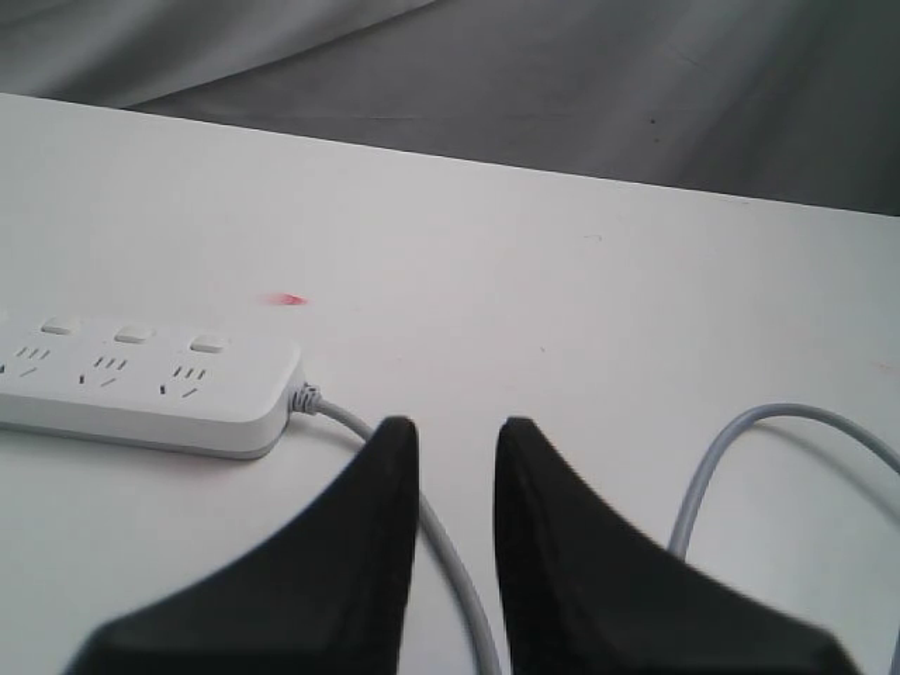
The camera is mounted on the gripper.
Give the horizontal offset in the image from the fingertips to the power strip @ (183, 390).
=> My estimate is 5.2 inches to the left.
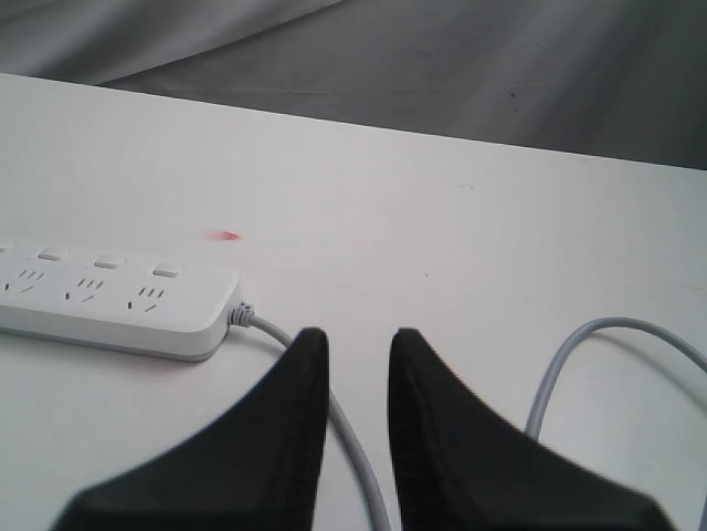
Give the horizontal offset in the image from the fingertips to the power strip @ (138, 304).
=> My estimate is 5.4 inches to the left.
